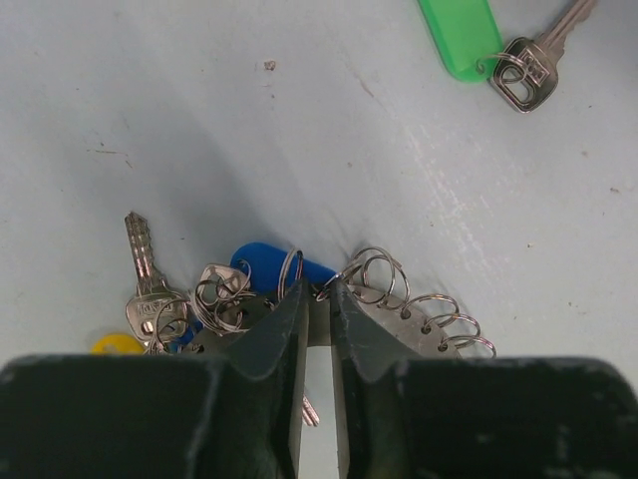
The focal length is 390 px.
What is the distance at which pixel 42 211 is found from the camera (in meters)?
0.15

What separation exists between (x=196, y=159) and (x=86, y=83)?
0.05m

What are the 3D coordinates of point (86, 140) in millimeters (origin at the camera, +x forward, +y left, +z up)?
(147, 90, 39)

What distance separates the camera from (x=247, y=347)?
8.4 cm

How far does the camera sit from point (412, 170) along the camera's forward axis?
0.15 metres

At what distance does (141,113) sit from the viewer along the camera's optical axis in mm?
145

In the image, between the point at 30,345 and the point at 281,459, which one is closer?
the point at 281,459

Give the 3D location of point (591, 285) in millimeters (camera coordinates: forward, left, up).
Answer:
(165, -115, -18)

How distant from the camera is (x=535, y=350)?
171mm

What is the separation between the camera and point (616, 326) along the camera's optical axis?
16.9cm

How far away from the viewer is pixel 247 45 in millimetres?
141

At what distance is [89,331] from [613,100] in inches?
9.08

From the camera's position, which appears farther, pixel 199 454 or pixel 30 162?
pixel 30 162

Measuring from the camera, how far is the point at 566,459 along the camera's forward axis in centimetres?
3.0

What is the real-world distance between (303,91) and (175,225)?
72 mm

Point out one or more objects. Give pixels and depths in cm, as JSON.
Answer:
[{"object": "yellow tag", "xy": [118, 344], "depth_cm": 16.4}, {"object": "silver key", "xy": [145, 274], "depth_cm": 15.7}, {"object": "blue tag", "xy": [260, 266], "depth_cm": 15.6}]

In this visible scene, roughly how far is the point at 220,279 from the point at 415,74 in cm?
10.9

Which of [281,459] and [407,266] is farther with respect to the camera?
[407,266]
